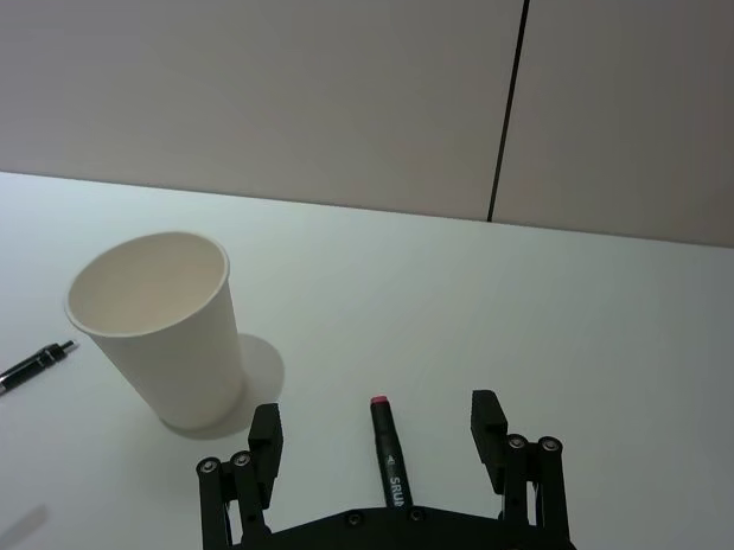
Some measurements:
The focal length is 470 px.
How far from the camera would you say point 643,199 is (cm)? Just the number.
43
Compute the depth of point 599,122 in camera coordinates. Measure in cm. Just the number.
39
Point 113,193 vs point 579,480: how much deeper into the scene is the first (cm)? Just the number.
26
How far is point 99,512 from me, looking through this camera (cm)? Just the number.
28
